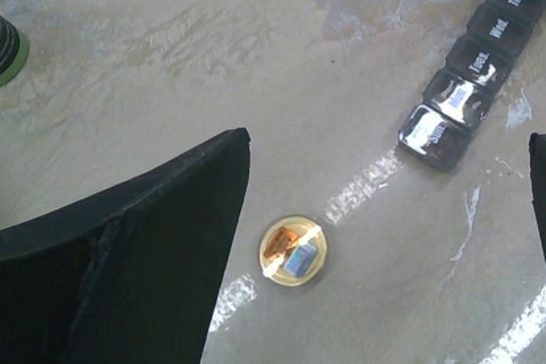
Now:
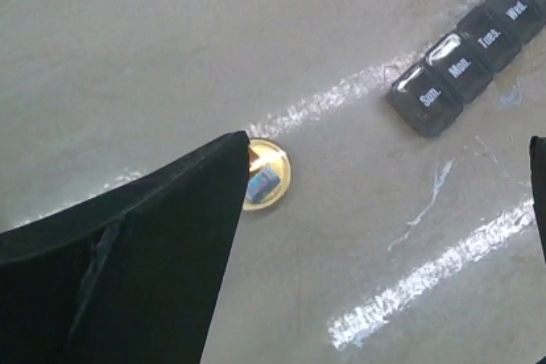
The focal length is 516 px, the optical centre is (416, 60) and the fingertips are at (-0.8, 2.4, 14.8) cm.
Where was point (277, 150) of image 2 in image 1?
[310, 223]
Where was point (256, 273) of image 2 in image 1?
[318, 343]
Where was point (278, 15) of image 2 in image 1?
[283, 98]
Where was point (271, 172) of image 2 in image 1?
[307, 244]
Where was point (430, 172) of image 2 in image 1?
[460, 204]
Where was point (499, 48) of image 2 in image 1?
[491, 68]
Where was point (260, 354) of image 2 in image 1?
out of view
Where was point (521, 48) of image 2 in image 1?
[514, 62]
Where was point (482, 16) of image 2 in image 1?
[467, 44]
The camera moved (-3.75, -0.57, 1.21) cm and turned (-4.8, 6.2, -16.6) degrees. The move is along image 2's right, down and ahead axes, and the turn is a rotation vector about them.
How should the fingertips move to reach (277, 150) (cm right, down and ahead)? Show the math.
In image 1: (310, 223)
Lens distortion: small
Without the rotation = (310, 223) rotated by (4.8, -6.2, 16.6) degrees = (217, 136)
Disparity in x = 217 − 277 = -60 px
Pixels from centre = 217 − 416 = -199 px
Depth = (focal length × move right − pixels from centre × move ahead) / disparity = (516 × (-3.75) − (-199) × 1.21) / (-60) = (-1935 − (-240.79)) / (-60) = -1694.21 / (-60) = 28.2 cm
Right of the camera = (x − centre x) × depth / focal length = (277 − 416) × 28.2 / 516 = -7.6 cm
Down from the camera = (y − centre y) × depth / focal length = (150 − 60) × 28.2 / 516 = 4.9 cm
Offset = (right, down, depth) − fingertips = (-7.6, 4.9, 28.2) − (-0.8, 2.4, 14.8) = (-6.8, 2.5, 13.4) cm
Between the fingers? no
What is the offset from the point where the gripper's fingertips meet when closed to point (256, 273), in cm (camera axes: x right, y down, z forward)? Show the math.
In image 1: (318, 343)
Lens distortion: small
Without the rotation = (318, 343) rotated by (4.8, -6.2, 16.6) degrees = (193, 251)
Disparity in x = 193 − 256 = -63 px
Pixels from centre = 193 − 416 = -223 px
Depth = (focal length × move right − pixels from centre × move ahead) / disparity = (516 × (-3.75) − (-223) × 1.21) / (-63) = (-1935 − (-269.83)) / (-63) = -1665.17 / (-63) = 26.4 cm
Right of the camera = (x − centre x) × depth / focal length = (256 − 416) × 26.4 / 516 = -8.2 cm
Down from the camera = (y − centre y) × depth / focal length = (273 − 60) × 26.4 / 516 = 10.9 cm
Offset = (right, down, depth) − fingertips = (-8.2, 10.9, 26.4) − (-0.8, 2.4, 14.8) = (-7.4, 8.5, 11.6) cm
Between the fingers? no
